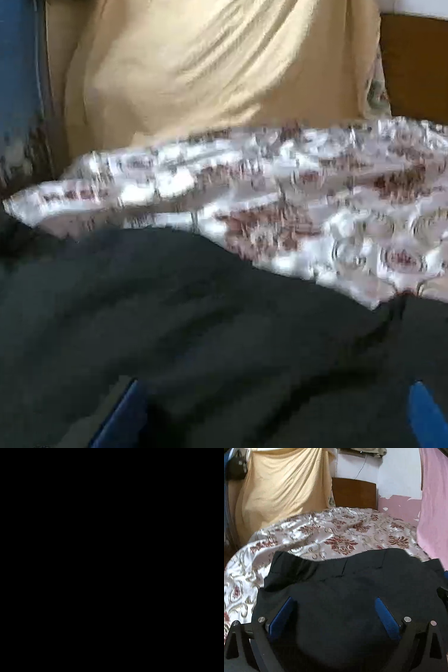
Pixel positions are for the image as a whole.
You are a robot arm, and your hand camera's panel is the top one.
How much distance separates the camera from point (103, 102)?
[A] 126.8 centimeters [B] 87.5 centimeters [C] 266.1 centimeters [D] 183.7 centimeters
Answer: [A]
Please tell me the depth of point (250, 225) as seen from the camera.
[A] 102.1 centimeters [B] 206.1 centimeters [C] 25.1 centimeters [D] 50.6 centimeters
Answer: [D]
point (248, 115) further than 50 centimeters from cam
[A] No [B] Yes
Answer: [B]
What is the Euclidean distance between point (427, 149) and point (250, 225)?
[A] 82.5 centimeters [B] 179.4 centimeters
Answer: [A]
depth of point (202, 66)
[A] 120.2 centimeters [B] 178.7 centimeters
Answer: [A]
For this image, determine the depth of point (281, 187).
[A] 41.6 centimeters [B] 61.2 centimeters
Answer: [B]
